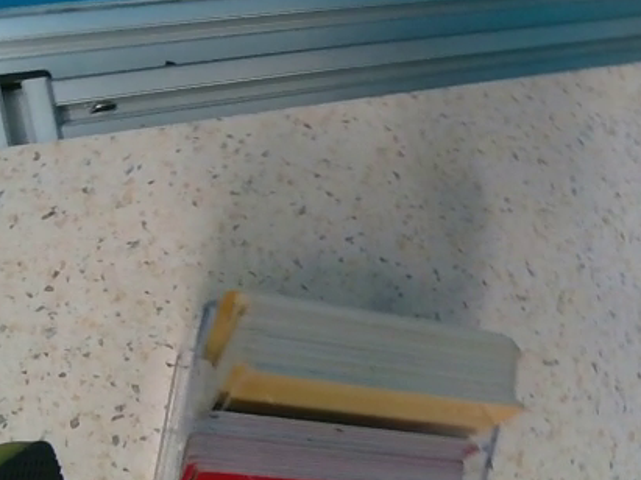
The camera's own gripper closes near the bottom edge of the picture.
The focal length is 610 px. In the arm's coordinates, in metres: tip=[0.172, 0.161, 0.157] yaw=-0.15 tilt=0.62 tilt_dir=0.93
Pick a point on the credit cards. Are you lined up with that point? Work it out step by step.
Credit cards: pixel (345, 395)
Where the gripper would land if lowered straight down: (265, 395)
Error right in the image ≈ 0.022 m
Error up in the image ≈ -0.001 m
Image right, in the arm's axes = (cos(yaw), sin(yaw)) = (cos(-0.15), sin(-0.15)) = (0.989, -0.149)
Image up, in the arm's axes = (-sin(yaw), cos(yaw)) = (0.149, 0.989)
Move = error right × image right + error up × image up = 0.022 × (0.989, -0.149) + (-0.001) × (0.149, 0.989) = (0.022, -0.004) m
Target = tip + move = (0.172, 0.161) + (0.022, -0.004) = (0.194, 0.157) m
Length of the move = √(0.022² + (-0.004)²) = 0.022 m
Lined up (within 0.02 m)? 0.022 ≥ 0.02, so no
